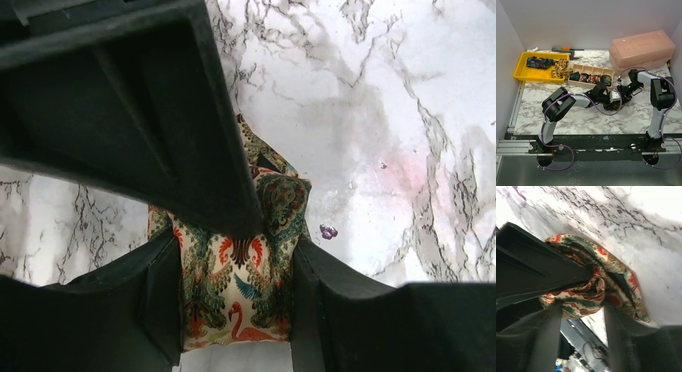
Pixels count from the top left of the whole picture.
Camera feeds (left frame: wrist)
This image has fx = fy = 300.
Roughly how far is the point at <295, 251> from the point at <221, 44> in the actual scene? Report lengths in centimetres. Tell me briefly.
Measured point to point, the point at <295, 251> and the point at <221, 44> are 14.2cm apart.
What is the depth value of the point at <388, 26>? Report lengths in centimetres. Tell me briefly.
The z-distance from the camera to the point at <388, 26> is 19.2cm.
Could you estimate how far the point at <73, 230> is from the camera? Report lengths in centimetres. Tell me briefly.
From where the picture was taken, the point at <73, 230> is about 16.1cm away.
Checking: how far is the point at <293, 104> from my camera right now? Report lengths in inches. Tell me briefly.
From the viewpoint of this photo, the point at <293, 104> is 7.0in away.
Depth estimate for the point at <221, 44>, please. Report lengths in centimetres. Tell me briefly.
From the lens, the point at <221, 44> is about 18.8cm away.
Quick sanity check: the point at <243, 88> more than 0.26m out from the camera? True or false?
False
